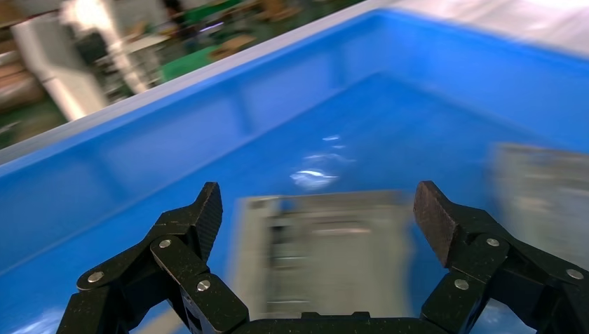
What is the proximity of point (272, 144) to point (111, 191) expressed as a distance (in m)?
0.157

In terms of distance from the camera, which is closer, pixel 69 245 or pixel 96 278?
pixel 96 278

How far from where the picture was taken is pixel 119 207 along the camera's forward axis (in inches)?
11.11

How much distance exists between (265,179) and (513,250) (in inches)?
8.48

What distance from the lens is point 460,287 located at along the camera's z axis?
8.3 cm

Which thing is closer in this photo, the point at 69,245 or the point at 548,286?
the point at 548,286

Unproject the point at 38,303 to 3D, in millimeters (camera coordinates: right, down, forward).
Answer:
(-193, 103, 228)

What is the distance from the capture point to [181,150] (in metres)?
0.294

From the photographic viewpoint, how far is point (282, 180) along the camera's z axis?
287mm

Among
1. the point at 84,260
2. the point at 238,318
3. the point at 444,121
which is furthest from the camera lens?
the point at 444,121

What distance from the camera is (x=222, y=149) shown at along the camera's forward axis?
12.54 inches

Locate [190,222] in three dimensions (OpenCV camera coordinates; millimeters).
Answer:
(-41, 22, 120)

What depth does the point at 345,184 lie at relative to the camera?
27.3 cm

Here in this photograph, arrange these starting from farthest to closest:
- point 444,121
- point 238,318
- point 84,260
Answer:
1. point 444,121
2. point 84,260
3. point 238,318

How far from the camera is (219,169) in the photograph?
0.309 m

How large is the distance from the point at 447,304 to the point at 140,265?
0.095 m

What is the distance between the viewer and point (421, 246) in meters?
0.214

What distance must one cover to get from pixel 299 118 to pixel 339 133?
54mm

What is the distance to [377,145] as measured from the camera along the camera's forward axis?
30.3 centimetres

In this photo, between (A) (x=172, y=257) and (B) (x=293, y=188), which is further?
(B) (x=293, y=188)

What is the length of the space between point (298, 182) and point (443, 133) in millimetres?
153

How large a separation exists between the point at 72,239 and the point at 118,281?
0.745ft

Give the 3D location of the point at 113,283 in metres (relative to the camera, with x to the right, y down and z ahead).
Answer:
(-0.055, 0.035, 0.091)
